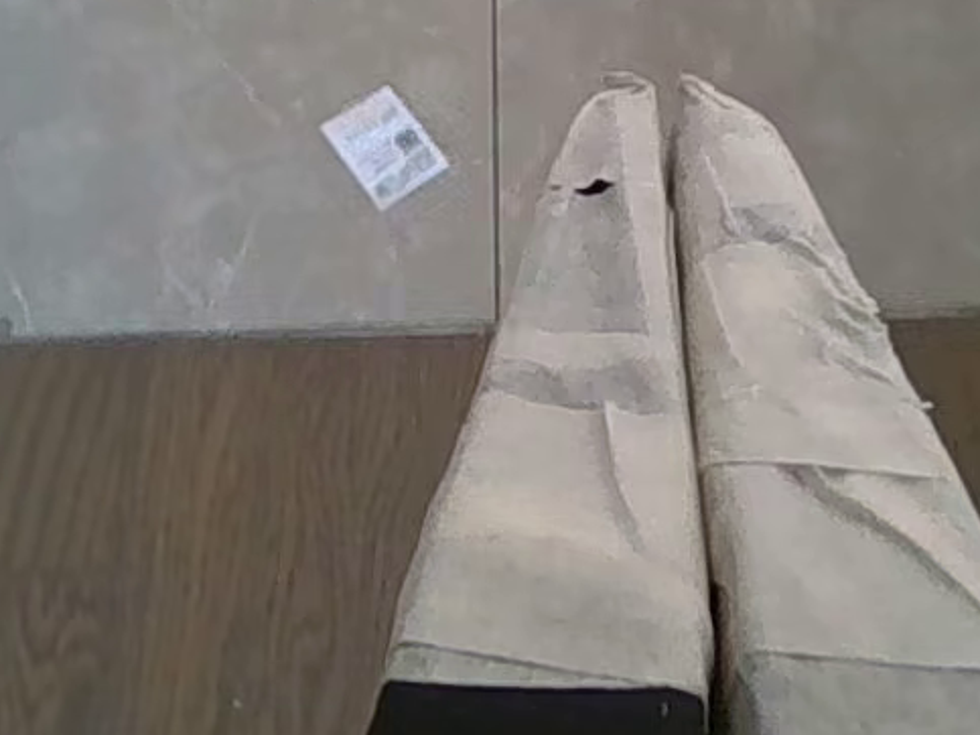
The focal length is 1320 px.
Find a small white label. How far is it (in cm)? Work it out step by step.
Location: (386, 149)
Edges: (356, 103), (414, 190)
Size in the image = √((414 − 356)² + (190 − 103)²) = 105 px
Physical size ≈ 6.8 cm
Depth = focal length × physical size / size in the image = 1320 × 6.8 / 105 = 85.5 cm
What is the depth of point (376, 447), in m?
0.719
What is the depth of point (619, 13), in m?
0.852
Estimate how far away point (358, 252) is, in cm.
77.3
